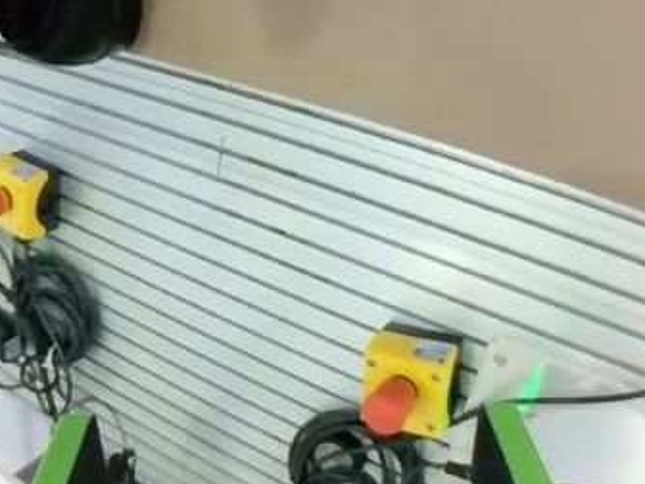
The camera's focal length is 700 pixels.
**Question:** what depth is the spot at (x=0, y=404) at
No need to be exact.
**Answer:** Around 109cm.

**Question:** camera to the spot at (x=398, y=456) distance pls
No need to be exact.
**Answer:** Maybe 66cm.

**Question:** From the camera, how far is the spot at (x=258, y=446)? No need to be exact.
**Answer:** The depth is 77cm.

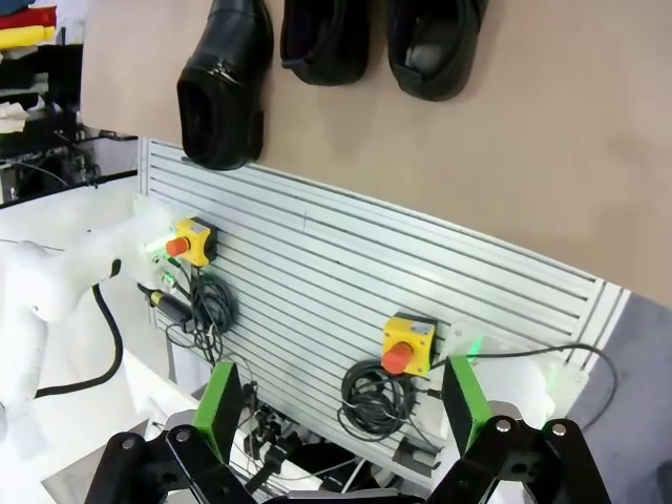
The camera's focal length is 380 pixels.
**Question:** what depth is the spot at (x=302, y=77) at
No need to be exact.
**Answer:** Around 35cm.

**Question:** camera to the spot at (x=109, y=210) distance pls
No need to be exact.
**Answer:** Maybe 106cm.

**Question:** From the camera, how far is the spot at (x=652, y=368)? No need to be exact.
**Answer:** The depth is 101cm.

